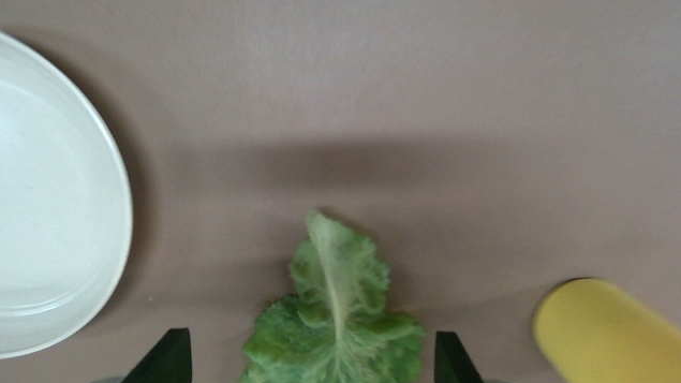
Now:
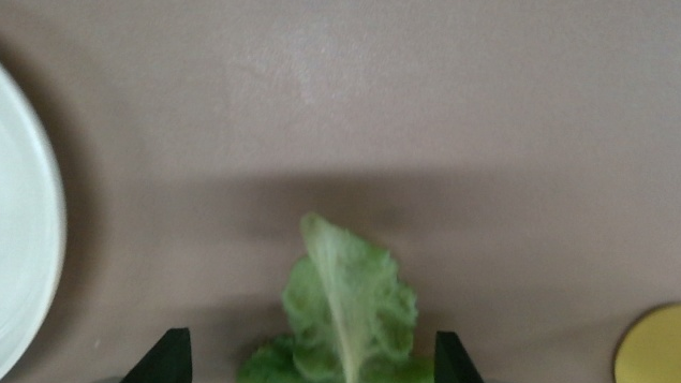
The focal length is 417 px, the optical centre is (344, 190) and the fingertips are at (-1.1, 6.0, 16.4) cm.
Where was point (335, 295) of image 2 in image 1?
[329, 268]
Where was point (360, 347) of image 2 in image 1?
[347, 304]
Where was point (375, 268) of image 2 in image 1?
[359, 249]
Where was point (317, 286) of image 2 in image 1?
[316, 261]
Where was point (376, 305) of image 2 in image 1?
[359, 275]
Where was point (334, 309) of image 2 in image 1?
[328, 278]
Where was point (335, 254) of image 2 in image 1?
[329, 239]
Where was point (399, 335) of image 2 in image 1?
[375, 296]
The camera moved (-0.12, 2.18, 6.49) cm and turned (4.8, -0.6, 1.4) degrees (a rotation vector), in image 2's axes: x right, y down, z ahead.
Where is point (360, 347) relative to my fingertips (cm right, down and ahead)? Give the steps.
Match in image 1: (347, 304)
Lens distortion: small
With the camera's turn undone = (347, 304) rotated by (-4.8, 0.6, -1.4) degrees = (355, 342)
Disparity in x = 355 - 360 = -5 px, too small to triangulate
Estimated depth ≈ 18.7 cm
Right of the camera = (x - centre x) * depth / focal length = (360 - 344) * 18.7 / 417 = 0.7 cm
Down from the camera = (y - centre y) * depth / focal length = (347 - 190) * 18.7 / 417 = 7.0 cm
From the fingertips = (right, down, depth) - fingertips = (0.7, 7.0, 18.7) - (-1.1, 6.0, 16.4) = (1.8, 1.0, 2.3) cm
Between the fingers? no
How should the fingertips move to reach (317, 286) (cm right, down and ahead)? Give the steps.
Match in image 1: (316, 261)
Lens distortion: small, but the shift is too small to rely on once the turn is undone
Estimated depth ≈ 19.2 cm
Right of the camera = (x - centre x) * depth / focal length = (317 - 344) * 19.2 / 417 = -1.2 cm
Down from the camera = (y - centre y) * depth / focal length = (286 - 190) * 19.2 / 417 = 4.4 cm
From the fingertips = (right, down, depth) - fingertips = (-1.2, 4.4, 19.2) - (-1.1, 6.0, 16.4) = (-0.1, -1.6, 2.8) cm
Between the fingers? no
